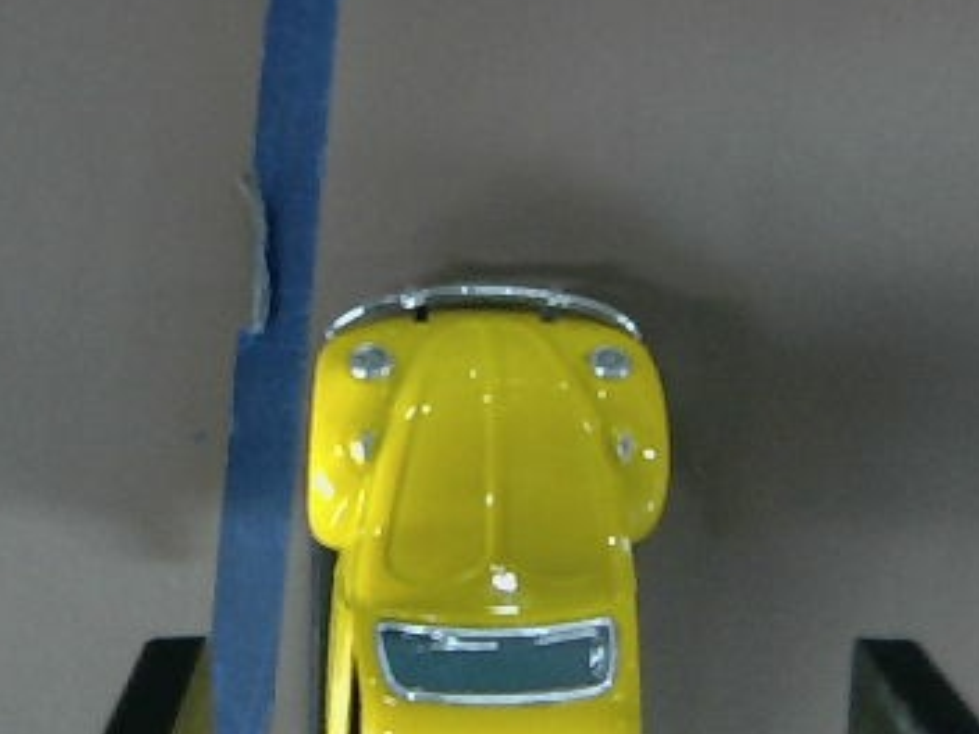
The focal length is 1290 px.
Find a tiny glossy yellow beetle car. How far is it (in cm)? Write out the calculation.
Position in the image: (488, 457)
Edge pixels: (332, 586), (632, 586)
Span in the image = 632 - 332 = 300 px
Actual span ≈ 3.8 cm
Depth = focal length · actual span / span in the image = 1290 · 3.8 / 300 = 16.3 cm
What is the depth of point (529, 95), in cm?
18.0
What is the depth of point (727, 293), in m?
0.186
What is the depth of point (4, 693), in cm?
18.7
